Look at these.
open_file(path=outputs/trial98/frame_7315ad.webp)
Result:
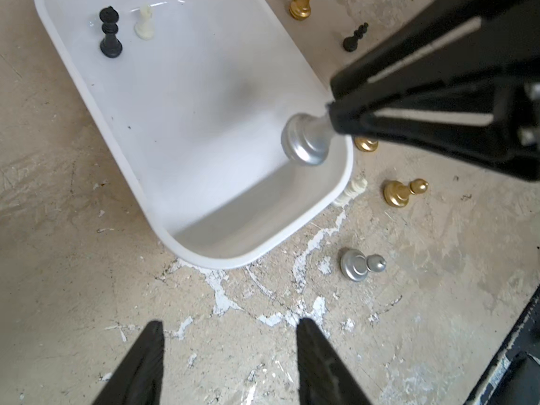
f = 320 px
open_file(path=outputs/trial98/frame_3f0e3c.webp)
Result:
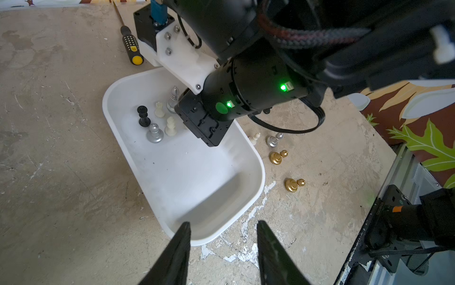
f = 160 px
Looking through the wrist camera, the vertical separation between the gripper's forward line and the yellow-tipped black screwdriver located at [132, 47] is ten centimetres up.
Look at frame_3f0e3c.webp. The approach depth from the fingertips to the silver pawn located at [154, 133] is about eighteen centimetres.
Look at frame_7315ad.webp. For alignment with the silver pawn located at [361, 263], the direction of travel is right.
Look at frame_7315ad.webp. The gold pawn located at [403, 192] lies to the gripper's right.
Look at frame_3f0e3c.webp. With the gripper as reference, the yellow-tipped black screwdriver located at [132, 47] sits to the left.
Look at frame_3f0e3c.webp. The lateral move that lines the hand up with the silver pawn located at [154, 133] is twelve centimetres to the left.
